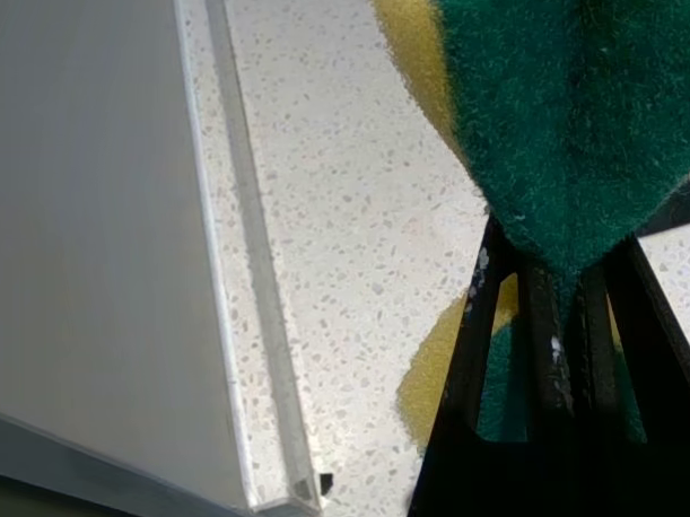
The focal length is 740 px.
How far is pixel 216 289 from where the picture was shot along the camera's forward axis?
316 millimetres

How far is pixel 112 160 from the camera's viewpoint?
0.897 ft

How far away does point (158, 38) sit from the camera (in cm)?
36.0

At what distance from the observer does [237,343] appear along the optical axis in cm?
30.5

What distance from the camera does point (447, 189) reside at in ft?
1.19

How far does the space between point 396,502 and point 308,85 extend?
0.23 m

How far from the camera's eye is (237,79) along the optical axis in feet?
1.38

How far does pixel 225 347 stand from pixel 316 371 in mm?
51

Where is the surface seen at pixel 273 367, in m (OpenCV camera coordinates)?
(-0.027, 0.044, 0.308)

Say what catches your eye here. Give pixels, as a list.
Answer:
- green-and-yellow sponge (578, 79)

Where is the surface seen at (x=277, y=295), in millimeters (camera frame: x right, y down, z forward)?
(-29, 17, 357)

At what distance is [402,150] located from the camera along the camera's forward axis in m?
0.38

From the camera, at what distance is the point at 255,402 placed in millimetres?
291

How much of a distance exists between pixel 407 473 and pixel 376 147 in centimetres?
16.7

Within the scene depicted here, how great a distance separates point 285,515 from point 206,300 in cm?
8.8
